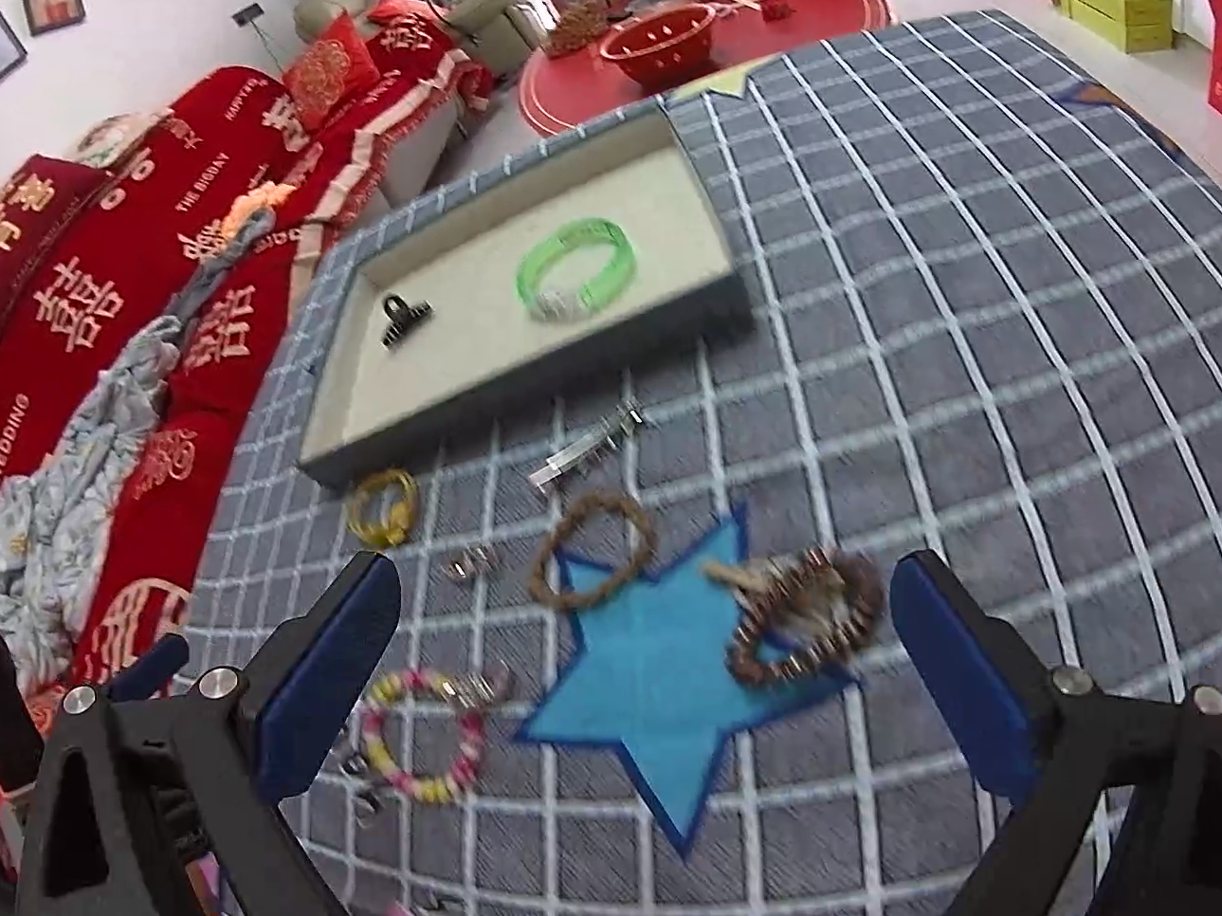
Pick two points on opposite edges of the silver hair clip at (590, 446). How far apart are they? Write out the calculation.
Actual size: about 6.2 cm
Edge pixels: (534, 486), (640, 412)
Apparent size = sqrt((640 - 534)^2 + (486 - 412)^2) = 129 px
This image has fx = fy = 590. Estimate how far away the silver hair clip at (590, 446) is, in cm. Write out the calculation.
Distance = focal length * actual size / apparent size = 590 * 6.2 / 129 = 28.4 cm
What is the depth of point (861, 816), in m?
0.142
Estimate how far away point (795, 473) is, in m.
0.227
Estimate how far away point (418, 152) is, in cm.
167.0
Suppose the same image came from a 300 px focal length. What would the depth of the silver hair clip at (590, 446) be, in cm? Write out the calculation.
Distance = focal length * actual size / apparent size = 300 * 6.2 / 129 = 14.4 cm
